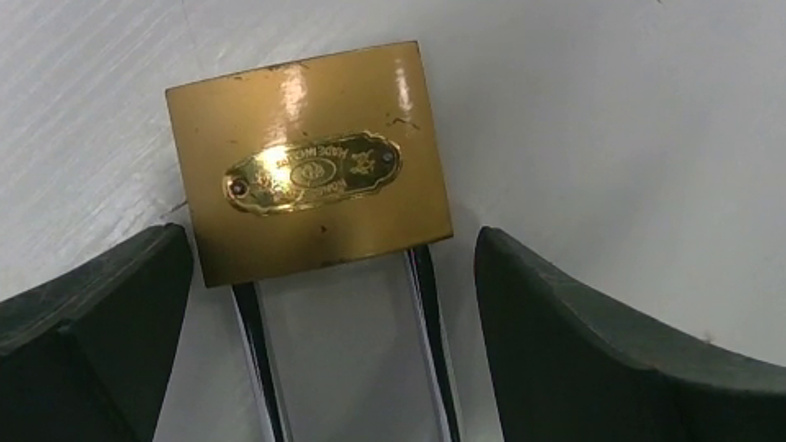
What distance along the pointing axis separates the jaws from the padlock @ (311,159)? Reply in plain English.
In the gripper's forward direction, the gap from the tips to the padlock @ (311,159) measures 0.006 meters.
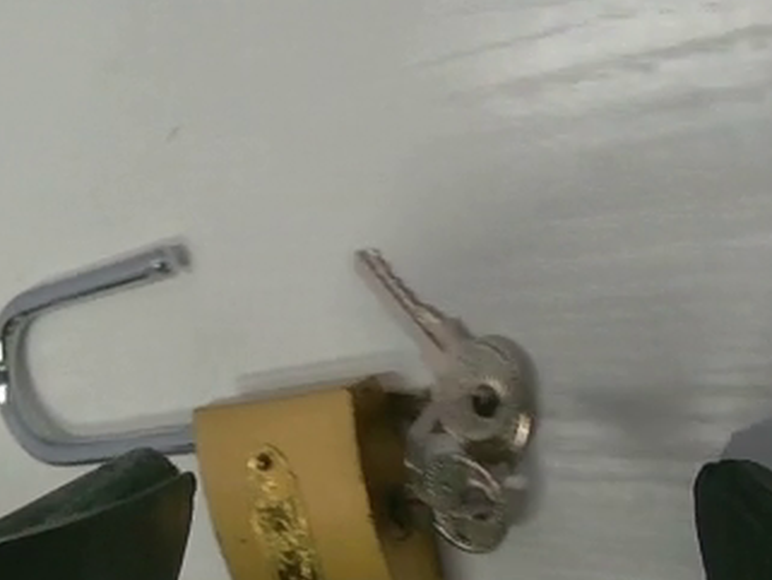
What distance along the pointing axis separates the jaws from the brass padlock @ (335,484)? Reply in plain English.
In the gripper's forward direction, the gap from the tips to the brass padlock @ (335,484) measures 0.015 meters.
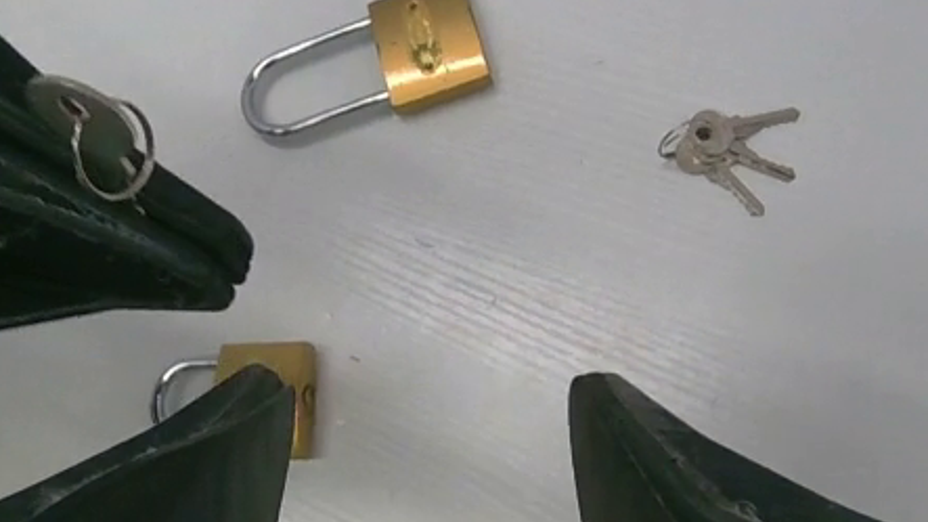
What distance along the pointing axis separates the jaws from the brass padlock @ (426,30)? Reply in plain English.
In the gripper's forward direction, the gap from the tips to the brass padlock @ (426,30) measures 0.236 meters.
